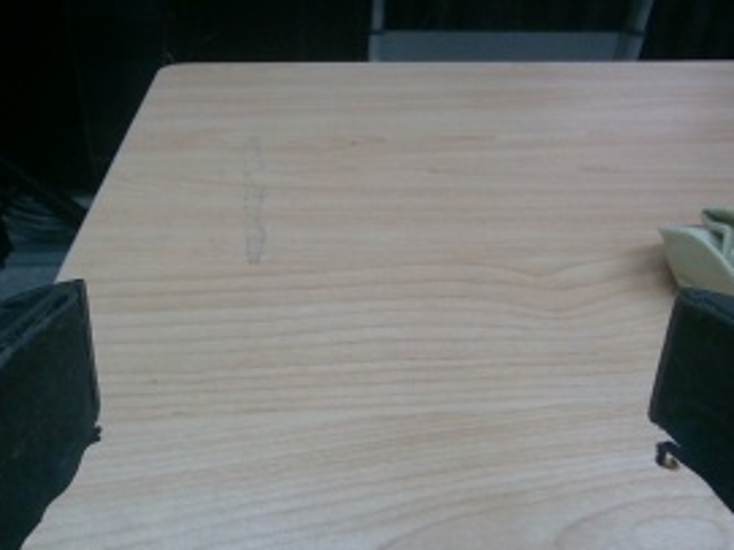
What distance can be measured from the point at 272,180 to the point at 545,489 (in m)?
0.22

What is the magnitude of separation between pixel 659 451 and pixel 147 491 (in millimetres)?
144

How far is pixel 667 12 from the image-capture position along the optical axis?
165.8 centimetres

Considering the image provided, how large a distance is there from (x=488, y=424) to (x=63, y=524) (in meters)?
0.12

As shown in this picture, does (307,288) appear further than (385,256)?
No

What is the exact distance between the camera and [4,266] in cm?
125.1

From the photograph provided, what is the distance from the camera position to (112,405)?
0.18 metres

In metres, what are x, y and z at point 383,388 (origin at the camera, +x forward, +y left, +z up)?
(0.192, -0.005, -0.037)

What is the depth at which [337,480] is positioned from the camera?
16.0 centimetres

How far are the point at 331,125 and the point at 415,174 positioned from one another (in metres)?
0.09

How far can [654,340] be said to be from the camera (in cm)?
22.2

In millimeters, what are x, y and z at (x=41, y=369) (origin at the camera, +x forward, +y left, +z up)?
(69, 40, -12)

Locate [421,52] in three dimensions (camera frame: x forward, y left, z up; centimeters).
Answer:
(158.2, -14.0, 58.7)

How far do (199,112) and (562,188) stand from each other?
25.3 centimetres

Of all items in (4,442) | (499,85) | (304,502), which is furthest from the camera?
(499,85)

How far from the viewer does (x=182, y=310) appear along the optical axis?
22.0 cm

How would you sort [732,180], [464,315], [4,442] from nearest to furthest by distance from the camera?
[4,442] → [464,315] → [732,180]

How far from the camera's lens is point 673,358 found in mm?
91

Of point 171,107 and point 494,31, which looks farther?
point 494,31

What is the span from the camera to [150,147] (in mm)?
357

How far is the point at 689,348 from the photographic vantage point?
88 millimetres

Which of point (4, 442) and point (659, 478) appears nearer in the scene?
point (4, 442)

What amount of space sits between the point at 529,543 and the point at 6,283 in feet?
4.39
